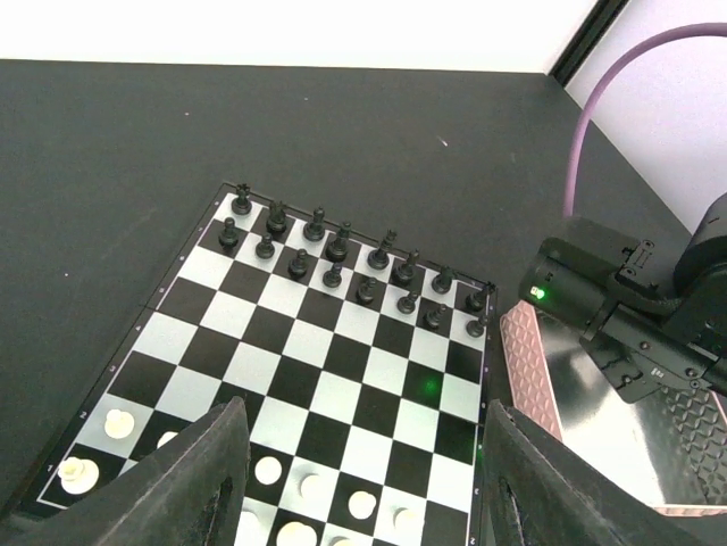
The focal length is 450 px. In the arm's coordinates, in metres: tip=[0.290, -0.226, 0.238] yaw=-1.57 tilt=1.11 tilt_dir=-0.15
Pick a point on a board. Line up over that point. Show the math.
Board: pixel (365, 398)
Spot straight below the gripper: (261, 537)
Offset right in the picture ≈ 0.061 m
Offset up in the picture ≈ 0.091 m
Picture right, in the arm's axes = (cos(yaw), sin(yaw)) = (cos(-1.57), sin(-1.57)) = (0.001, -1.000)
Picture up, in the arm's axes = (-sin(yaw), cos(yaw)) = (1.000, 0.001)
Move = offset right × picture right + offset up × picture up = 0.061 × (0.001, -1.000) + 0.091 × (1.000, 0.001) = (0.091, -0.061) m
New position = tip + move = (0.290, -0.226) + (0.091, -0.061) = (0.381, -0.287) m
Length of the move = √(0.091² + (-0.061)²) = 0.110 m
Lined up to begin with (within 0.02 m)? 0.110 ≥ 0.02, so no
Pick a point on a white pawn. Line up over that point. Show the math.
White pawn: pixel (119, 421)
Spot straight below the gripper: (261, 537)
Offset right in the picture ≈ -0.094 m
Offset up in the picture ≈ 0.055 m
Picture right, in the arm's axes = (cos(yaw), sin(yaw)) = (cos(-1.57), sin(-1.57)) = (0.001, -1.000)
Picture up, in the arm's axes = (-sin(yaw), cos(yaw)) = (1.000, 0.001)
Move = offset right × picture right + offset up × picture up = -0.094 × (0.001, -1.000) + 0.055 × (1.000, 0.001) = (0.055, 0.094) m
New position = tip + move = (0.290, -0.226) + (0.055, 0.094) = (0.345, -0.132) m
Length of the move = √(0.055² + 0.094²) = 0.109 m
Lined up to begin with (within 0.02 m)? 0.109 ≥ 0.02, so no
